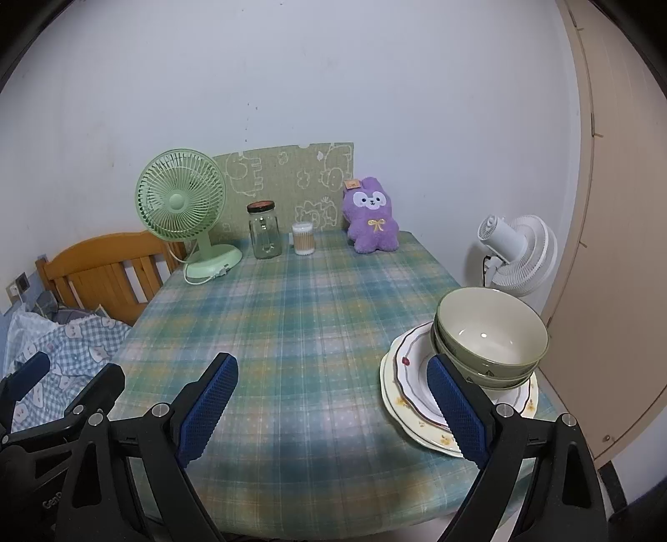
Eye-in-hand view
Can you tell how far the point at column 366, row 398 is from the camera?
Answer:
30.0 cm
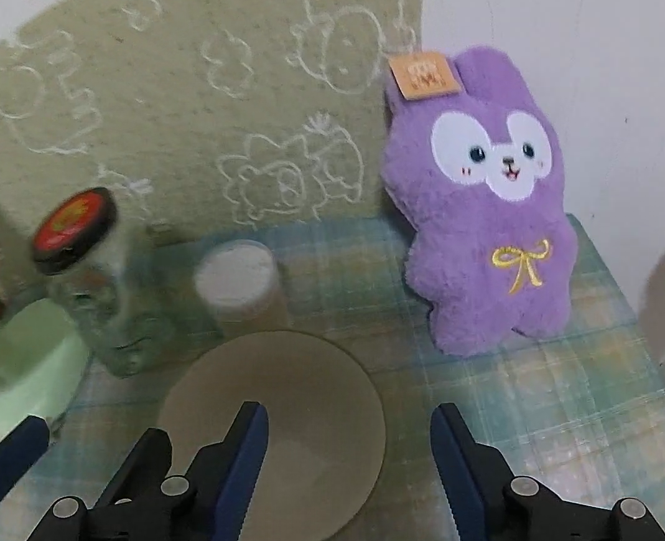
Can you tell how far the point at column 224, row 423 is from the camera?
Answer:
20.7 cm
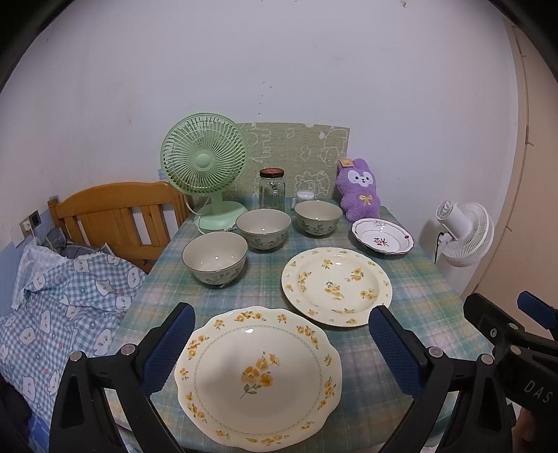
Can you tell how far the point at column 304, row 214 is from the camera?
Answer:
58.3 cm
